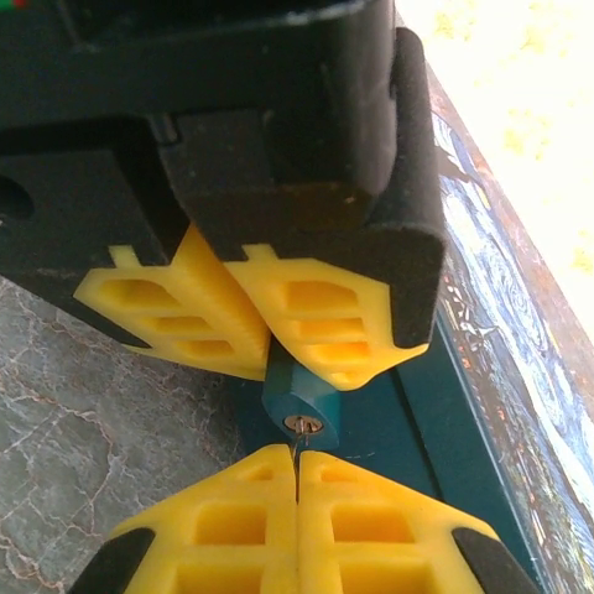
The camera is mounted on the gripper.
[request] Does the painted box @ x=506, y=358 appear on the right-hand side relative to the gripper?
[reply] yes
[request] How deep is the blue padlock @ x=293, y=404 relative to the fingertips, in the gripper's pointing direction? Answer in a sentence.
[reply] Counting only the direction the gripper points, the blue padlock @ x=293, y=404 is ahead of the jaw tips by 0.6 cm.
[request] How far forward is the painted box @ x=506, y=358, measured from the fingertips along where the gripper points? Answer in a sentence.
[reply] Along the gripper's pointing direction, the painted box @ x=506, y=358 lies ahead of the fingertips by 5.3 cm.
